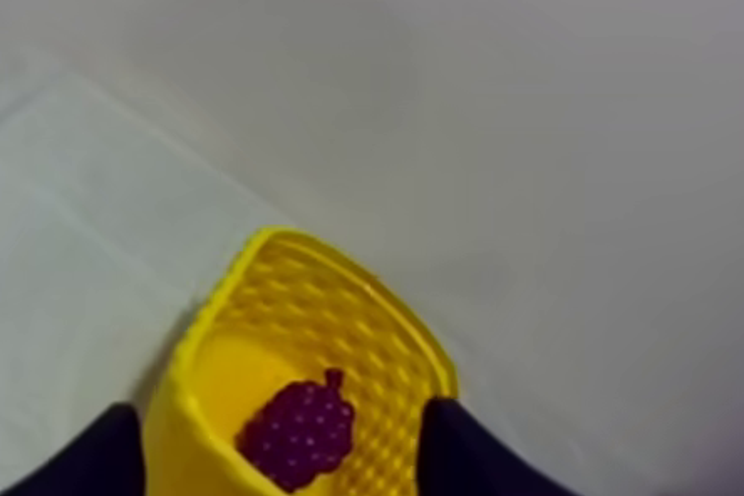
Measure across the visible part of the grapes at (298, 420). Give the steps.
Real size ≈ 6.0 cm
Edges: (275, 396), (339, 463)
Apparent size = √((339 - 275)² + (463 - 396)²) = 93 px
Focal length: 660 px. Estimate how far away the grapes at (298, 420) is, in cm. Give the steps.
Depth = focal length × real size / apparent size = 660 × 6.0 / 93 = 42.6 cm
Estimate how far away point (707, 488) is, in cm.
77.6
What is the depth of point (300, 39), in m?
0.57
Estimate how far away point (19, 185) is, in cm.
45.1
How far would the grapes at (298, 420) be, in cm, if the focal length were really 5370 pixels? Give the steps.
Depth = focal length × real size / apparent size = 5370 × 6.0 / 93 = 346.5 cm
